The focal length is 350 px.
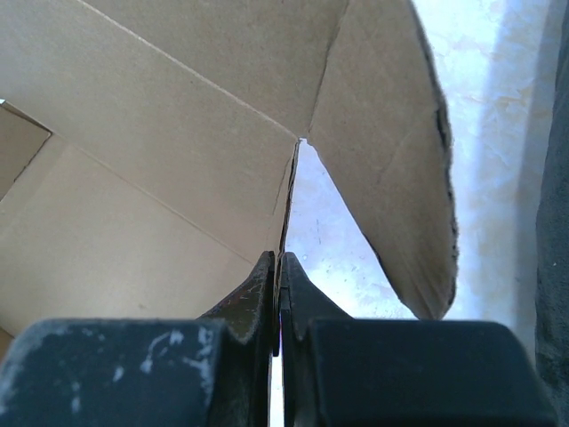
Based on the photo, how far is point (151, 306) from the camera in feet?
1.054

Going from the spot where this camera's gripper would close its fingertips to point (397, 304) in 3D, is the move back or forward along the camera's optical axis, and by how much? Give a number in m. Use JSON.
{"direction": "forward", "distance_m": 0.187}

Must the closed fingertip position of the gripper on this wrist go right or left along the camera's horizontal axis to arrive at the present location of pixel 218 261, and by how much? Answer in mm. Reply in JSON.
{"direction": "left", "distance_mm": 59}

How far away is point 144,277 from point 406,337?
32.7 centimetres

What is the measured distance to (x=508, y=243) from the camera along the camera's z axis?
34.3 cm

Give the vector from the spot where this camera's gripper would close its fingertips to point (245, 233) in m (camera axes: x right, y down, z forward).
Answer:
(-0.029, -0.006, 0.145)

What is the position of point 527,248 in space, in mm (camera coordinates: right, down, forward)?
(242, 32, 343)

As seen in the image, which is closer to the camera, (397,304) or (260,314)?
(260,314)

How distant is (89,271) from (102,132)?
13.3 cm

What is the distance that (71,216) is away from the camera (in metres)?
0.332

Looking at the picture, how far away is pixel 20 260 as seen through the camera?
328mm

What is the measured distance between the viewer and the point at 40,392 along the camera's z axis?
0.100 feet

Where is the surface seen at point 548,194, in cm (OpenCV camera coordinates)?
(21.8, -1.8, 28.3)

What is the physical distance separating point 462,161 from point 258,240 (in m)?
0.222

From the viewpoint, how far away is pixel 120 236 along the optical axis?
330 millimetres

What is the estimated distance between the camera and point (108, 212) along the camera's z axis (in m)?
0.332

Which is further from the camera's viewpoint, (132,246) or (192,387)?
(132,246)

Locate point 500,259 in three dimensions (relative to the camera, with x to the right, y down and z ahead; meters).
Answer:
(0.214, 0.043, 0.342)

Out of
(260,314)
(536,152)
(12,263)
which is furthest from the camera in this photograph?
(536,152)

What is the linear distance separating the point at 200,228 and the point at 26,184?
0.579ft

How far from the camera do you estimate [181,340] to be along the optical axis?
0.034 metres

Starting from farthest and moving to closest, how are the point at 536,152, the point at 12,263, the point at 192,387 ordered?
the point at 536,152
the point at 12,263
the point at 192,387

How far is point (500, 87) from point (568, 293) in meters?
0.219

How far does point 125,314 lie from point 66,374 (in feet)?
1.064

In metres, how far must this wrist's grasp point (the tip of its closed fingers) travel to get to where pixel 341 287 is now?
0.202

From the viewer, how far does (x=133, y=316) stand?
32.0cm

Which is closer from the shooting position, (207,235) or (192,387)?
(192,387)
